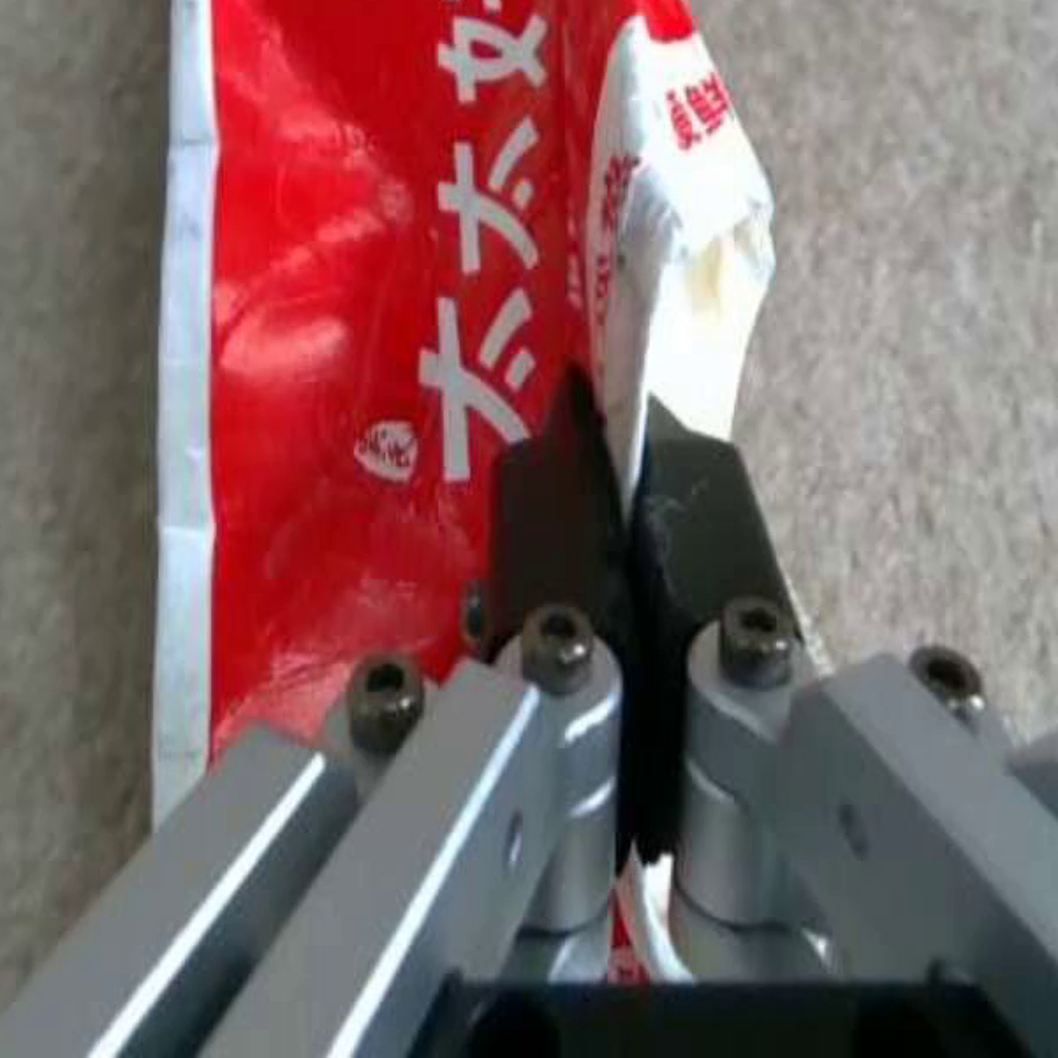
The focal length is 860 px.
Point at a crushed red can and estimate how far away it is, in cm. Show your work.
Pixel: (467, 175)
Endpoints: (163, 306), (751, 326)
Span in the image = √((751 - 163)² + (326 - 306)²) = 588 px
Actual span ≈ 8.9 cm
Distance from the camera = focal length × actual span / span in the image = 860 × 8.9 / 588 = 13.0 cm
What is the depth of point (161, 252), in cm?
13.6
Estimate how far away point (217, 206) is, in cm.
12.9
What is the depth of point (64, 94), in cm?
13.2
